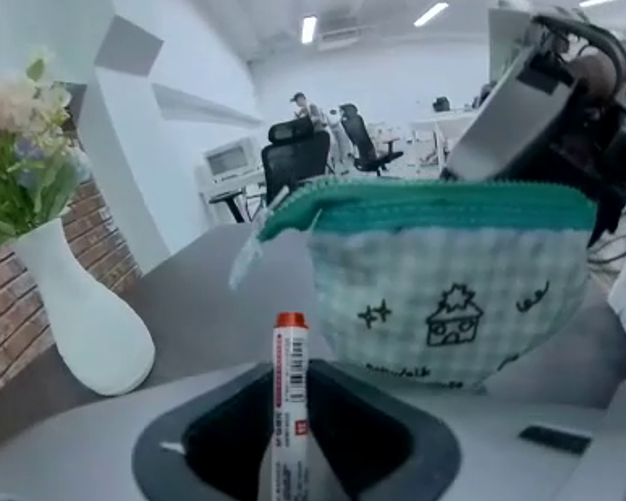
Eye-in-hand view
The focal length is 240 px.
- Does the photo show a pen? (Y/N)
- Y.
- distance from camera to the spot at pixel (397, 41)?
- Roughly 3.810 meters.
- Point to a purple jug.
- Not in frame.
